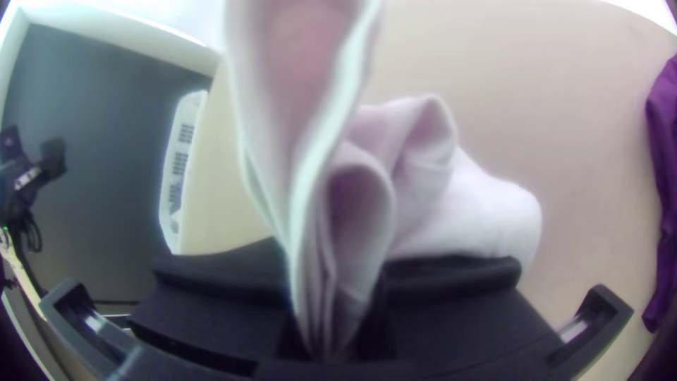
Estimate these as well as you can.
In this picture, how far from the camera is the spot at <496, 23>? Approximately 19.3 cm.
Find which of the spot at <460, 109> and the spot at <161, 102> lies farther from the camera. The spot at <161, 102>.
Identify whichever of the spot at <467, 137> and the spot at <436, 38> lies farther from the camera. The spot at <436, 38>.
